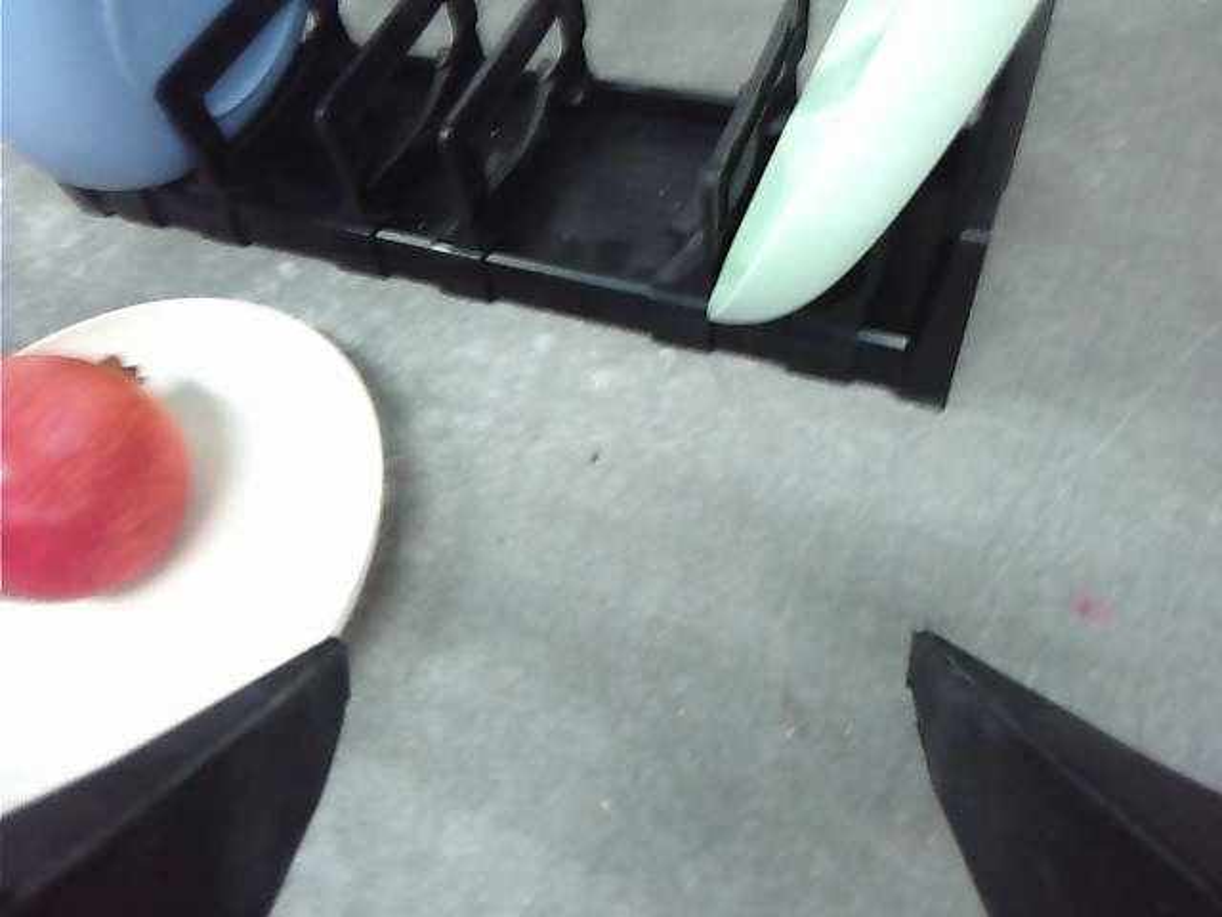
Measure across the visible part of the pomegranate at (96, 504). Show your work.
True span ≈ 7.4 cm
Endpoints: (96, 360), (96, 595)
Apparent span = 595 − 360 = 235 px
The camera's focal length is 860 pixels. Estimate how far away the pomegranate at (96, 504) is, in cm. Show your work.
Depth = focal length × true span ÷ apparent span = 860 × 7.4 ÷ 235 = 27.1 cm
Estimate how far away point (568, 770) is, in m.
0.25
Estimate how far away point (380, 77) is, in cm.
32.1
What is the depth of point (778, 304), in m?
0.23
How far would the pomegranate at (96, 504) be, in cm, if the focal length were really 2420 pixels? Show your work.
Depth = focal length × true span ÷ apparent span = 2420 × 7.4 ÷ 235 = 76.2 cm
